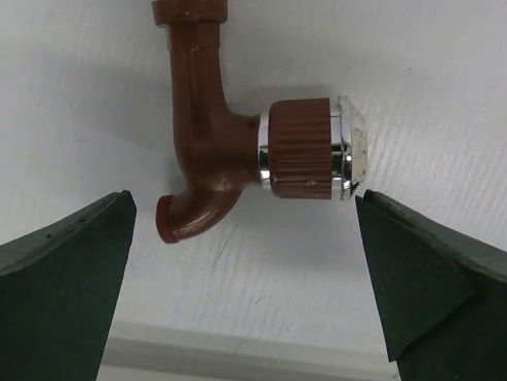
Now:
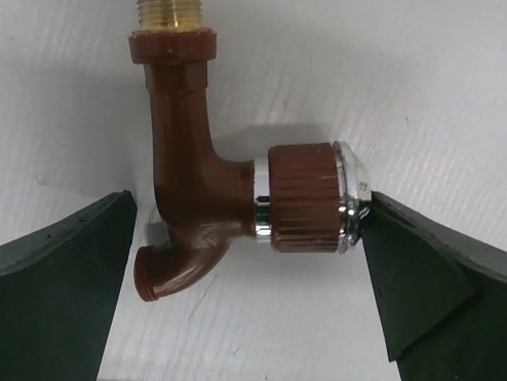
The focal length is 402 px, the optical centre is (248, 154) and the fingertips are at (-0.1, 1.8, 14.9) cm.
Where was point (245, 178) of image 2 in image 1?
[251, 128]
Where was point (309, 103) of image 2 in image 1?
[313, 64]
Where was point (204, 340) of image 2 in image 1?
[228, 289]
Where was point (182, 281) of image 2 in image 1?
[200, 224]
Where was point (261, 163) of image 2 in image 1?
[265, 116]
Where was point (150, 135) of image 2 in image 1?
[170, 90]
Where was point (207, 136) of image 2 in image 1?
[220, 91]
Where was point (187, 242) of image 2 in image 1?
[203, 187]
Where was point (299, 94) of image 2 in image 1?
[303, 56]
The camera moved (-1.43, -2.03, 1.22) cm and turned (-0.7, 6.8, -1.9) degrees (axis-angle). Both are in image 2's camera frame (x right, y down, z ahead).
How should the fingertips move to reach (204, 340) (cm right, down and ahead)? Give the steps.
Same point in image 1: (228, 289)
Lens distortion: small
Corrected for the turn = (228, 289) rotated by (0.7, -6.8, 1.9) degrees = (175, 284)
Disparity in y = 284 - 340 = -56 px
Pixels from centre = 284 - 154 = 130 px
Depth = (focal length * move down - pixels from centre * move ahead) / disparity = (402 * (-2.03) - 130 * 1.22) / (-56) = (-816.06 - 158.6) / (-56) = -974.66 / (-56) = 17.4 cm
Right of the camera = (x - centre x) * depth / focal length = (204 - 248) * 17.4 / 402 = -1.9 cm
Down from the camera = (y - centre y) * depth / focal length = (340 - 154) * 17.4 / 402 = 8.1 cm
Offset = (right, down, depth) - fingertips = (-1.9, 8.1, 17.4) - (-0.1, 1.8, 14.9) = (-1.8, 6.3, 2.5) cm
Between the fingers? no
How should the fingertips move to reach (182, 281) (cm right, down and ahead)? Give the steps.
Same point in image 1: (200, 224)
Lens distortion: small
Corrected for the turn = (200, 224) rotated by (0.7, -6.8, 1.9) degrees = (149, 218)
Disparity in y = 218 - 281 = -63 px
Pixels from centre = 218 - 154 = 64 px
Depth = (focal length * move down - pixels from centre * move ahead) / disparity = (402 * (-2.03) - 64 * 1.22) / (-63) = (-816.06 - 78.08) / (-63) = -894.14 / (-63) = 14.2 cm
Right of the camera = (x - centre x) * depth / focal length = (182 - 248) * 14.2 / 402 = -2.3 cm
Down from the camera = (y - centre y) * depth / focal length = (281 - 154) * 14.2 / 402 = 4.5 cm
Offset = (right, down, depth) - fingertips = (-2.3, 4.5, 14.2) - (-0.1, 1.8, 14.9) = (-2.2, 2.7, -0.7) cm
Between the fingers? maybe
